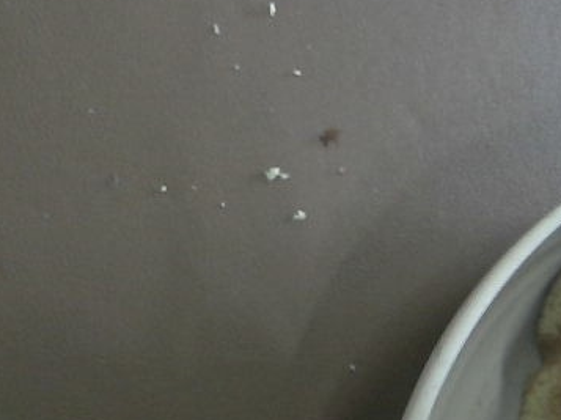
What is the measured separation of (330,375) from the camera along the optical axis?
0.559 ft

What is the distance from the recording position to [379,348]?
0.571 ft

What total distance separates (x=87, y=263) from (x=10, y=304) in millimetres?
17

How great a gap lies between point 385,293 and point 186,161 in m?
0.057

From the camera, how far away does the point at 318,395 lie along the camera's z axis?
17.0 centimetres

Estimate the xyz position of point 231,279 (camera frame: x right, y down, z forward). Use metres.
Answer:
(-0.011, 0.015, 0.164)

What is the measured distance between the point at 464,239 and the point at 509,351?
0.093 ft

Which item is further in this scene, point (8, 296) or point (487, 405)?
point (487, 405)

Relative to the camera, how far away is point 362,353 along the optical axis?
0.173 meters

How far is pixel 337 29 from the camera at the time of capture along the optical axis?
0.565ft

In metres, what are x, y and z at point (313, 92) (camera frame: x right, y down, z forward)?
(0.008, -0.028, 0.170)

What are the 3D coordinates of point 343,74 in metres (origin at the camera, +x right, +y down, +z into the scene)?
(0.015, -0.032, 0.173)

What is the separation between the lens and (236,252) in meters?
0.165

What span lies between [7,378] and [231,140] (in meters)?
0.067

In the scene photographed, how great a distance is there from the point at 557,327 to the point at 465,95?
60mm

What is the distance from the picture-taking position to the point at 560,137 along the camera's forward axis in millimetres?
190

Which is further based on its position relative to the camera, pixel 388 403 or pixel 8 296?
pixel 388 403

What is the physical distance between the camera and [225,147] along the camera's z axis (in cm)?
16.4

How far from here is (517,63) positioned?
0.612 ft

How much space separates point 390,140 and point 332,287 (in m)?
0.038
